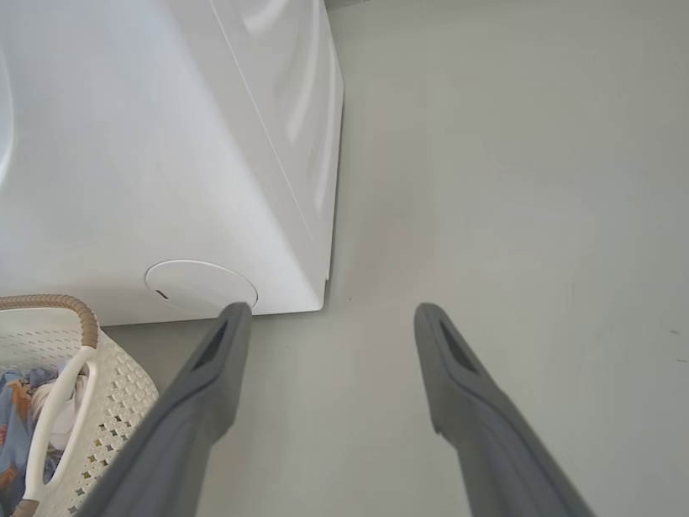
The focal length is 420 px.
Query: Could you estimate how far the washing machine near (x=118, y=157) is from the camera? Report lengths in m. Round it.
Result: Approx. 0.25 m
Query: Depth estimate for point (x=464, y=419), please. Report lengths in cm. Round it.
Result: Approx. 8 cm
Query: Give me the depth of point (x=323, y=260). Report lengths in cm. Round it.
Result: Approx. 42 cm
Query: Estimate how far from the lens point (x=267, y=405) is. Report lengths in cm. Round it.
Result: Approx. 39 cm
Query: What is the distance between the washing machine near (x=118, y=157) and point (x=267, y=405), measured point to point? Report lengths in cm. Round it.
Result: Approx. 25 cm
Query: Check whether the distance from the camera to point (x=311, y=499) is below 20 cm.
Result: Nope
